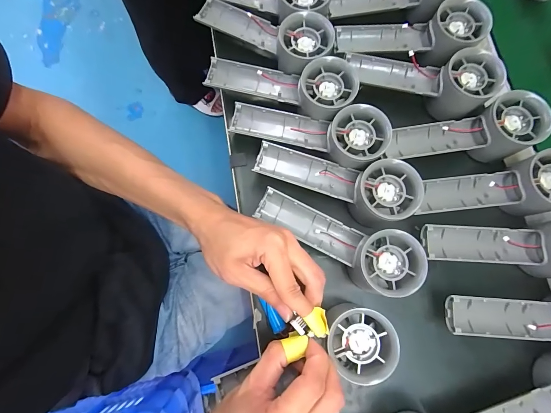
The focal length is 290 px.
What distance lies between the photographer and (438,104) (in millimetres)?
323

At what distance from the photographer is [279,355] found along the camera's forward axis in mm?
225

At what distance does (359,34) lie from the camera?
1.098ft

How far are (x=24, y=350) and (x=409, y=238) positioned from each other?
1.150 feet

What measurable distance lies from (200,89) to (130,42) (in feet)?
1.434

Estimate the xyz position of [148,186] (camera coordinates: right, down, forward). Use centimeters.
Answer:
(-12.5, -1.9, 28.8)

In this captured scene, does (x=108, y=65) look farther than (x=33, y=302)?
Yes

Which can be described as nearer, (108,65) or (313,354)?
(313,354)

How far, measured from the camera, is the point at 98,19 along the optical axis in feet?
3.655

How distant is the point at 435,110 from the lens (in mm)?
331

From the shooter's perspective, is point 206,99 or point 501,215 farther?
point 206,99

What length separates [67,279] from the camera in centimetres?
30.1

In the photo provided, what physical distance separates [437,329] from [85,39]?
56.71 inches

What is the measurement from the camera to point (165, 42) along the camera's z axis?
72.2 cm

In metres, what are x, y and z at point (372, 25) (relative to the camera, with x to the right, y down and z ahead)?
(0.111, -0.207, 0.333)

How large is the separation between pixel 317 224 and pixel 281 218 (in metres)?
0.037

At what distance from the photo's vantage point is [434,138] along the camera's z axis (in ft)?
1.029

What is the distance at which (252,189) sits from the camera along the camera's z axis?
0.330m

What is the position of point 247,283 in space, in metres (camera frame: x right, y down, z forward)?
(-0.024, 0.065, 0.248)

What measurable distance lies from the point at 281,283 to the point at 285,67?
0.740 ft

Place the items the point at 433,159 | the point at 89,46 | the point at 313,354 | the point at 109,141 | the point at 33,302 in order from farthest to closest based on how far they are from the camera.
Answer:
the point at 89,46, the point at 433,159, the point at 109,141, the point at 33,302, the point at 313,354

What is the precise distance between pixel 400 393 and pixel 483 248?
0.167 metres

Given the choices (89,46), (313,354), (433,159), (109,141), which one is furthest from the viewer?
(89,46)
